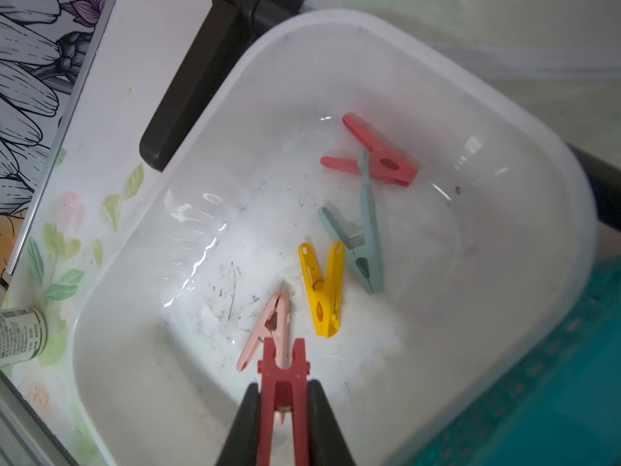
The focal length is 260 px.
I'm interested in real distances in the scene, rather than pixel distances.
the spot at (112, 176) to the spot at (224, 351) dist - 18.1cm
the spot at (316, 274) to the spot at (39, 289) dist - 28.4cm
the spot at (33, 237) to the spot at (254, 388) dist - 31.6cm
